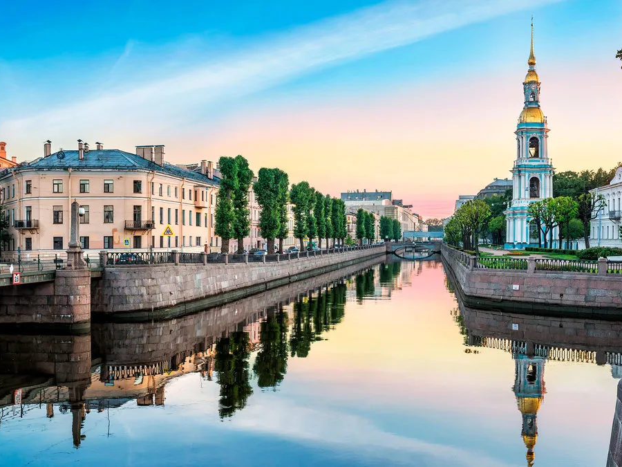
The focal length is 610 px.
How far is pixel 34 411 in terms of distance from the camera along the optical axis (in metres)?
17.9

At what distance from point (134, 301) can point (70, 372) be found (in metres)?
10.5

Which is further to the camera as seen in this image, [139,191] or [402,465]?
[139,191]

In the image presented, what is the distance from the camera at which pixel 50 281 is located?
29440 mm

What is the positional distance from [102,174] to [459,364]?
39.4 m

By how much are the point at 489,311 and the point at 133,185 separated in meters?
32.5

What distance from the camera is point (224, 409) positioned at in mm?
17852

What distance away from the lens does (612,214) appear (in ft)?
256

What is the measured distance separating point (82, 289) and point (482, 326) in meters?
20.7

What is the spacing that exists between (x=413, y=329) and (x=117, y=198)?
3167 cm

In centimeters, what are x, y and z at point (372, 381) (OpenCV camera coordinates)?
(218, 521, 2134)

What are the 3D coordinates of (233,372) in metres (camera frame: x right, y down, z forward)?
(-2.86, 5.16, 22.61)

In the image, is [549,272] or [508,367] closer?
[508,367]

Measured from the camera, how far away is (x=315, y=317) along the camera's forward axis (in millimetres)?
37437

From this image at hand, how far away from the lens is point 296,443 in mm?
15038

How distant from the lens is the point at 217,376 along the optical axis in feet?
72.0

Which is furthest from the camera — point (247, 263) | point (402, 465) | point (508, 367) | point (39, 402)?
point (247, 263)

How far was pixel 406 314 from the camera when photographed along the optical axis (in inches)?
1545

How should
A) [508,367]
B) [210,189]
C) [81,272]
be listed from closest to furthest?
[508,367] < [81,272] < [210,189]

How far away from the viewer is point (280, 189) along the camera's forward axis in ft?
213

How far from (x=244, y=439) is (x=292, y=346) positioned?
1262 centimetres

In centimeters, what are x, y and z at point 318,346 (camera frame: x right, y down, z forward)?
(34, 520, 2804)

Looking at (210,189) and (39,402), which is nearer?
(39,402)
